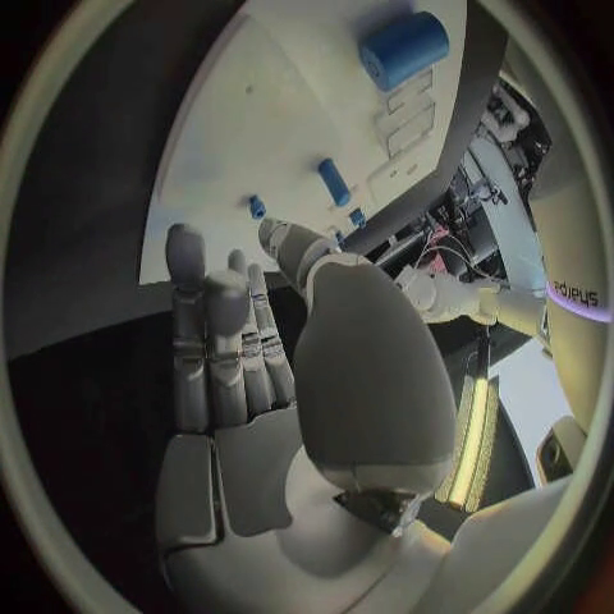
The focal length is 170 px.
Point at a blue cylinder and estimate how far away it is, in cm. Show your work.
Position in the image: (326, 169)
Edges: (323, 161), (346, 204)
Span in pixels = √((346 - 323)² + (204 - 161)²) = 49 px
Actual span ≈ 4.2 cm
Depth = focal length × actual span / span in pixels = 170 × 4.2 / 49 = 14.6 cm
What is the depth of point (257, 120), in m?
0.09
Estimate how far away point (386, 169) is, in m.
0.20
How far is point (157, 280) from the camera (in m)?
0.15
